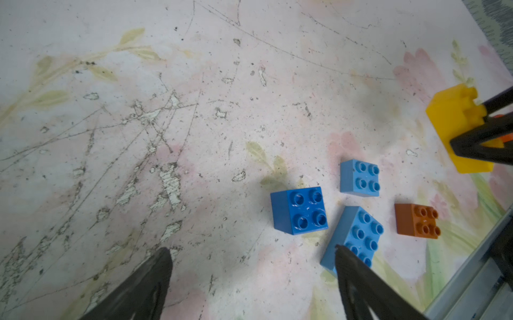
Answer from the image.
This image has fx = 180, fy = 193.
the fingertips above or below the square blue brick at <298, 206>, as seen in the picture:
below
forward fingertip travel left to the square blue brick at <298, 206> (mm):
44
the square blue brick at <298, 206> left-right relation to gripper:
right
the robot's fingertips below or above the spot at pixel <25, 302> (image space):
above
